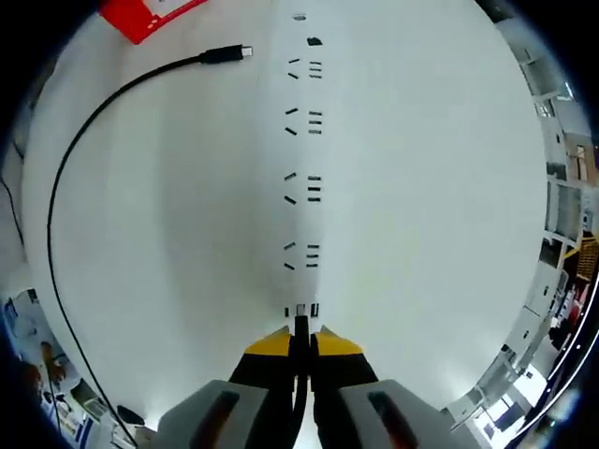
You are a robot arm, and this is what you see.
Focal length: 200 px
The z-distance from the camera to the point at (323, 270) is 0.13 m.
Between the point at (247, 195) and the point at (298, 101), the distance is 0.07 m.
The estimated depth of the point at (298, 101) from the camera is 0.10 m.
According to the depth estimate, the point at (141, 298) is 0.12 m from the camera.
